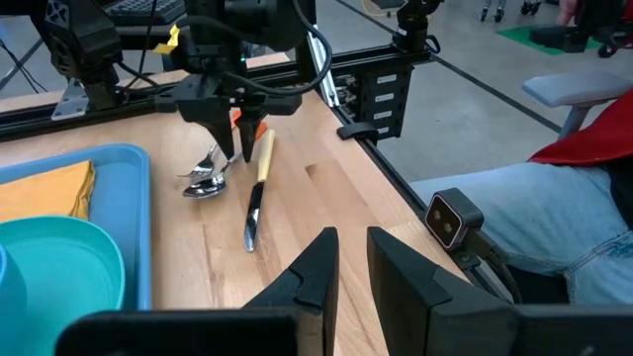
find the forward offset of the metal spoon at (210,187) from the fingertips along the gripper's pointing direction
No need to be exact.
26cm.
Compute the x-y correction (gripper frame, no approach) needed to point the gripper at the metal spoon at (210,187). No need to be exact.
Left 14cm, down 8cm.
